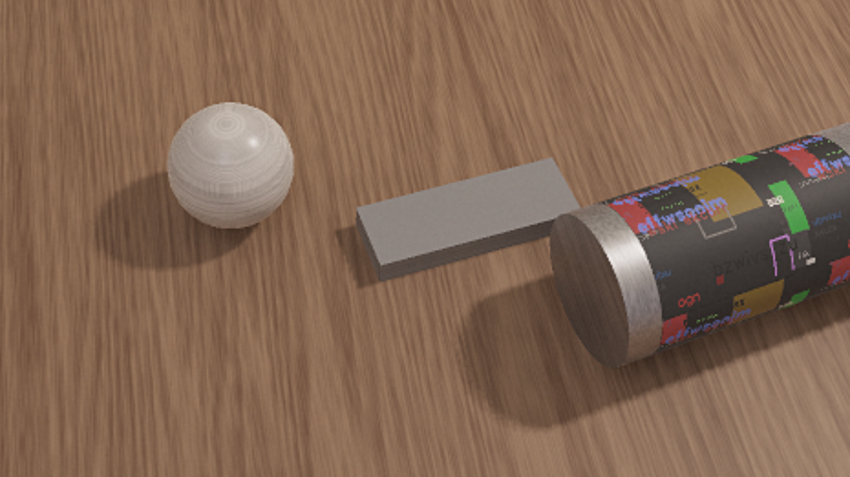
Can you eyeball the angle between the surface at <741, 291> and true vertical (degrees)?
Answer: 23 deg
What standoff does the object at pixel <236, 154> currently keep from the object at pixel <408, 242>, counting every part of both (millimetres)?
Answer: 32 mm
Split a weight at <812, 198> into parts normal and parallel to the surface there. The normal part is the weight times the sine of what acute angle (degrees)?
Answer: 71 deg
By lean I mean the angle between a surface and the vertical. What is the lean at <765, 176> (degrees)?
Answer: 80 deg
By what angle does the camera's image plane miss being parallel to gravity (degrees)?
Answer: 53 deg
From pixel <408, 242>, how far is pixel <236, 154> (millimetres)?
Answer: 87 mm
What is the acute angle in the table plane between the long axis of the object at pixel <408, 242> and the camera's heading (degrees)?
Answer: 66 deg
